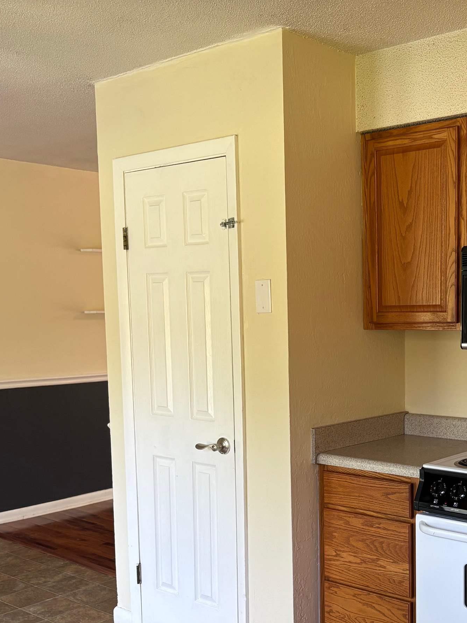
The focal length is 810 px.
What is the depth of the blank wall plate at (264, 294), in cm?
304.2
